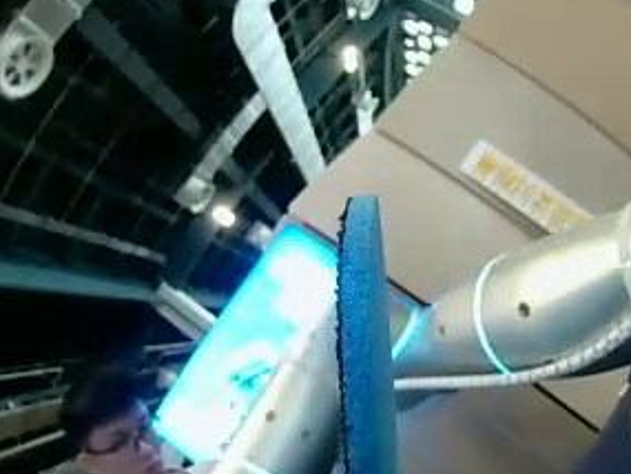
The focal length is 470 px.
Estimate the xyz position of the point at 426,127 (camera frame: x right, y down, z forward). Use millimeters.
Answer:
(536, -572, 2287)

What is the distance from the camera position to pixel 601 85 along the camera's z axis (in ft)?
6.578

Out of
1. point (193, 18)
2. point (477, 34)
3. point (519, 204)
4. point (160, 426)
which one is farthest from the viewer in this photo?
point (193, 18)

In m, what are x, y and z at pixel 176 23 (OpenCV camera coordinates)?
(-2.206, -3.396, 6.507)

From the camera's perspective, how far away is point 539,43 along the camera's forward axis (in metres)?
2.116

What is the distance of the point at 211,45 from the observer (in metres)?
7.312

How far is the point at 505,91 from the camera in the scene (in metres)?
2.299

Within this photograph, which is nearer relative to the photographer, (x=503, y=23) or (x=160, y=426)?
(x=160, y=426)

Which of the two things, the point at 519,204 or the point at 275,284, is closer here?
the point at 275,284

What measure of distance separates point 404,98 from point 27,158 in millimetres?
6006

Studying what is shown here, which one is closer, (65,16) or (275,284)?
(275,284)

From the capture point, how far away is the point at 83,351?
8.312 meters

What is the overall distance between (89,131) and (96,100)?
535mm

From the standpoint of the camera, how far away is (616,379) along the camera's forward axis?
172.5cm

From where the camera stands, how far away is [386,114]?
232.4cm

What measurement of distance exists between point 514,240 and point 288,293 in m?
1.097

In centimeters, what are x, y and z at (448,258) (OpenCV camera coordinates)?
(58.2, 8.3, 200.4)

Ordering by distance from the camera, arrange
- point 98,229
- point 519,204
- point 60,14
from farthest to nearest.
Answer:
1. point 98,229
2. point 60,14
3. point 519,204

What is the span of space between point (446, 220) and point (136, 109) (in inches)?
264.04

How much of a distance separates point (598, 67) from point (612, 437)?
1956mm

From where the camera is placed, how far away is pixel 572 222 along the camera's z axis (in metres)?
2.076

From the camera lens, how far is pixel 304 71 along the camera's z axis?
8.371 metres

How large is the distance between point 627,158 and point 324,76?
270.13 inches
